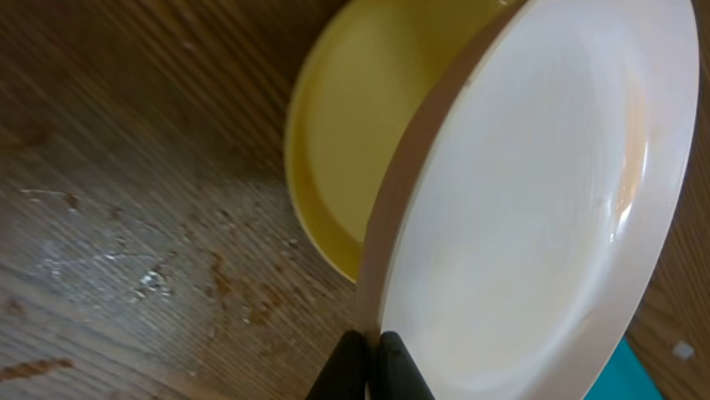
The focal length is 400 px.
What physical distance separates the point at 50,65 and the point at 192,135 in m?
0.062

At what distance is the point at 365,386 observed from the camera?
0.078 metres

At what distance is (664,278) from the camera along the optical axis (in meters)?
0.318

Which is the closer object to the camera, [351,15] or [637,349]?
[351,15]

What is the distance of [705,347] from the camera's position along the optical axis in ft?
1.194

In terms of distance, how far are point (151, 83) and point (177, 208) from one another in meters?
0.062

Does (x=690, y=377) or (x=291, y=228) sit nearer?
(x=291, y=228)

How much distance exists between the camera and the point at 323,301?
24.9cm

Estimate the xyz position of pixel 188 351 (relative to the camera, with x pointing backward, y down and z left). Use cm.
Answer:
(-23.9, 8.9, 9.8)

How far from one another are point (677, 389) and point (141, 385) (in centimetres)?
47.1

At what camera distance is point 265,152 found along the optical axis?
0.693ft

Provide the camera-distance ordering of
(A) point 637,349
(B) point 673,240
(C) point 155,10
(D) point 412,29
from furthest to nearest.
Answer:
1. (A) point 637,349
2. (B) point 673,240
3. (D) point 412,29
4. (C) point 155,10

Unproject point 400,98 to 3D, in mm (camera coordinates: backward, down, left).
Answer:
(-218, -55, -25)

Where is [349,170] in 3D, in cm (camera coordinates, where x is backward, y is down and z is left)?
(-22.2, -1.6, 0.3)

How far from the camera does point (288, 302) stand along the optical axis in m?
0.244

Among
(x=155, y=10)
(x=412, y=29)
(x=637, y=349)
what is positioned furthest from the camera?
(x=637, y=349)

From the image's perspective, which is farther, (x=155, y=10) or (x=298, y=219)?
(x=298, y=219)

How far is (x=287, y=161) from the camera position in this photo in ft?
0.680

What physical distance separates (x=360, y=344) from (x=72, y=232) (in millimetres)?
184

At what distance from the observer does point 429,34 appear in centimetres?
20.9

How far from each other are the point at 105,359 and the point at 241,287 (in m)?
0.085

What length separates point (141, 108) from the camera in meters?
0.191

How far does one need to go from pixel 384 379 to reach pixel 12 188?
0.206 metres
